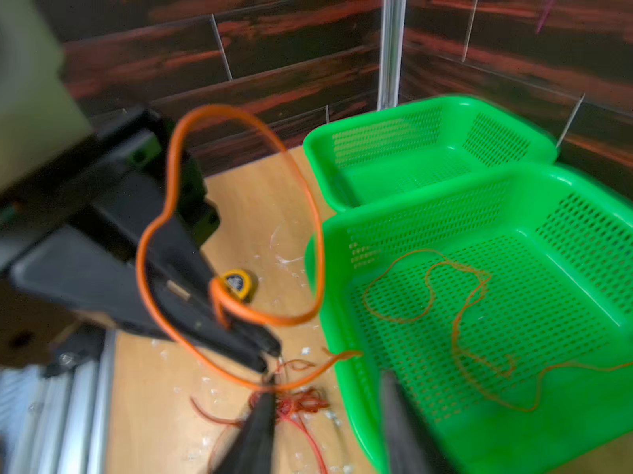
(1) How far is the spot at pixel (151, 425) from where the picture was taken?
Options: 6 in | 12 in
Solution: 12 in
(2) How far is the spot at pixel (355, 218) from where the picture was taken?
Options: 24 in | 7 in | 13 in | 4 in
Solution: 13 in
(3) How far is the spot at pixel (580, 247) from where the picture was taken?
Options: 19 in | 13 in
Solution: 13 in
